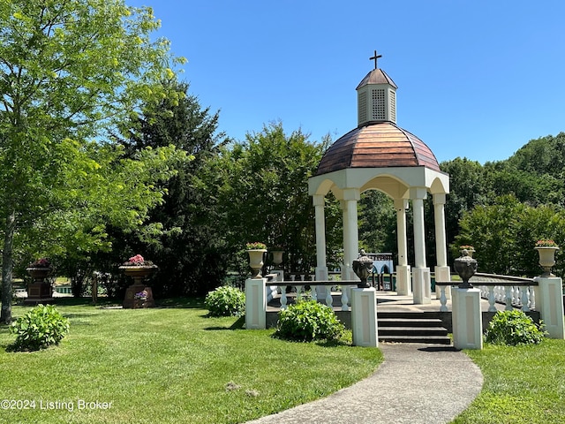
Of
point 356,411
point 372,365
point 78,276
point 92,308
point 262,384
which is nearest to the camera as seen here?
point 356,411

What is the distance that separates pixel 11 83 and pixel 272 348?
9770 millimetres

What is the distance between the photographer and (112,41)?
39.8 feet

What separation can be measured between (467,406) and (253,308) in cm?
656

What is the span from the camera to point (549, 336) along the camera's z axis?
10469 millimetres

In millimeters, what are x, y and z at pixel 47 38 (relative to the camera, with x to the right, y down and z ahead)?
(-6044, -4456, 11602)

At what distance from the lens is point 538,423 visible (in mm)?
4930

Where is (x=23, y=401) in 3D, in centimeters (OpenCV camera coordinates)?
(-330, 241, 575)

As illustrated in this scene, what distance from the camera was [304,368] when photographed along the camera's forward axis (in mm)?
7328

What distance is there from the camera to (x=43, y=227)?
13.0m

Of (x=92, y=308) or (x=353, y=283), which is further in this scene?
(x=92, y=308)

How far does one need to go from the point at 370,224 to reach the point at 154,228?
1396 inches

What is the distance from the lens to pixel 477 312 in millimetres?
9375

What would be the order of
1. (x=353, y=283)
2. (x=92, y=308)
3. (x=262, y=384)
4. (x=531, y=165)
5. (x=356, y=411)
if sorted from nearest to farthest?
(x=356, y=411)
(x=262, y=384)
(x=353, y=283)
(x=92, y=308)
(x=531, y=165)

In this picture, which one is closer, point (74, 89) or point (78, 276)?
point (74, 89)

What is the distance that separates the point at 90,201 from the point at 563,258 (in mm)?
20217

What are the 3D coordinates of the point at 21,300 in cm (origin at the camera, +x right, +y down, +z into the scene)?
(-1309, 445, 2266)

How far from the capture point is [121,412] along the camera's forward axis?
539cm

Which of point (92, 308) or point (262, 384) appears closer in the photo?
point (262, 384)

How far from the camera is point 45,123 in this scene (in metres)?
12.2

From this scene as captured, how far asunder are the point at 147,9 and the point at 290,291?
11993 mm

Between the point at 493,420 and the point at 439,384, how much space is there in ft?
4.93

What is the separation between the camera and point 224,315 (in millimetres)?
14219
